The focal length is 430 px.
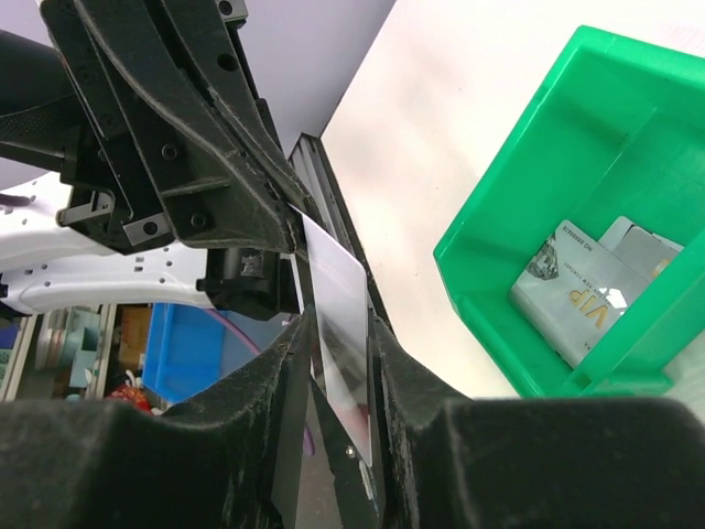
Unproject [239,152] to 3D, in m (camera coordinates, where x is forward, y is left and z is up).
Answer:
(0.142, 0.038, 0.038)

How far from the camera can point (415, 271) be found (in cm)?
40.0

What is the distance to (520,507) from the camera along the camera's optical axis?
2.9 cm

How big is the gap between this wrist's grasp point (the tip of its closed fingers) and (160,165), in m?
0.096

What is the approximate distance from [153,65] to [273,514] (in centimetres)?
14.9

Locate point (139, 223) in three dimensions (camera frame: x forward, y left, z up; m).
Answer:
(0.187, 0.094, 0.019)

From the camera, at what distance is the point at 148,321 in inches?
89.69

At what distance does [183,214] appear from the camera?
0.588 ft

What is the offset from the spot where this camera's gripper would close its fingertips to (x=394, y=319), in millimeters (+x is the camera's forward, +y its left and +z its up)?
(264, -44, -30)

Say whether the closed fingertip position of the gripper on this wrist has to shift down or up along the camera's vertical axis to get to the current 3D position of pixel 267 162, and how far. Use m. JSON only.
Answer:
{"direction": "up", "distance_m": 0.053}

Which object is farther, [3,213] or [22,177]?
[22,177]

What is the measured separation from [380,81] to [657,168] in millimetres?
353

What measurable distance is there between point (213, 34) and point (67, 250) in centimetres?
25.7

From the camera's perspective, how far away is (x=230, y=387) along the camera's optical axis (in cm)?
8.5

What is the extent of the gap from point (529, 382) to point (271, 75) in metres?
0.555

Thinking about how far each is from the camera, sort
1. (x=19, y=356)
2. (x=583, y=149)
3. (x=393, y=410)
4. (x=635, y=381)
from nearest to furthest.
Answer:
(x=393, y=410)
(x=635, y=381)
(x=583, y=149)
(x=19, y=356)

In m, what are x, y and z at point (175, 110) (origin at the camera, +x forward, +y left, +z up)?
(0.146, 0.061, 0.053)

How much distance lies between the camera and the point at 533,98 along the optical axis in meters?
0.224

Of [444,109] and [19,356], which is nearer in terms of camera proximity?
[444,109]

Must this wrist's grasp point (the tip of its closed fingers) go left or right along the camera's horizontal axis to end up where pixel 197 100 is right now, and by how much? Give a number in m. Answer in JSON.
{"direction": "left", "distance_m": 0.049}

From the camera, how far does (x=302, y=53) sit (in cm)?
60.2

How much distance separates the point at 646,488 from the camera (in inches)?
1.17

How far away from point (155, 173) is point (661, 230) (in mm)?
253

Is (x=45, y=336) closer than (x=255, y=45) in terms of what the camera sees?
No

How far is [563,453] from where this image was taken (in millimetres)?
31

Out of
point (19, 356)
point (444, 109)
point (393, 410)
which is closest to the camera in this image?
point (393, 410)

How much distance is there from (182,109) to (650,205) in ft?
0.794
